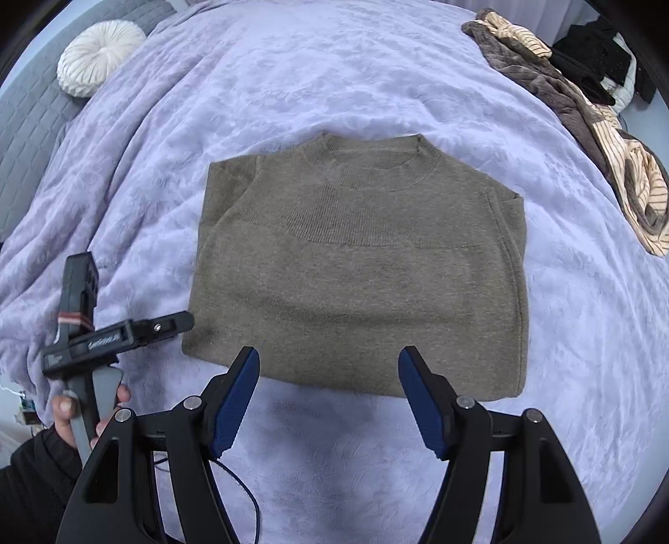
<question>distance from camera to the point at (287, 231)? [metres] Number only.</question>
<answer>0.29</answer>
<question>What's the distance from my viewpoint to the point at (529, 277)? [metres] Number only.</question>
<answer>0.26</answer>
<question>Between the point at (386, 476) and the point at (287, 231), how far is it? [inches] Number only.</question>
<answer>12</answer>
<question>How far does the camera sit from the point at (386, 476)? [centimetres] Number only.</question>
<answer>22</answer>
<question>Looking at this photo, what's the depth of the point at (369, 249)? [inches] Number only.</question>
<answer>11</answer>
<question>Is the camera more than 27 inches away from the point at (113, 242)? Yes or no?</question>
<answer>No</answer>
